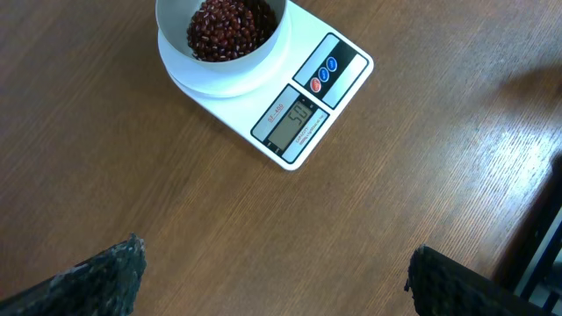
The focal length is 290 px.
Question: Say the depth of point (303,219).
Answer: The depth is 30.0 cm.

Question: Can you tell how far point (303,15) is from the camera?
Answer: Roughly 31.4 cm from the viewpoint.

Question: How far back from the lens is point (320,205)?
Answer: Approximately 30.1 cm.

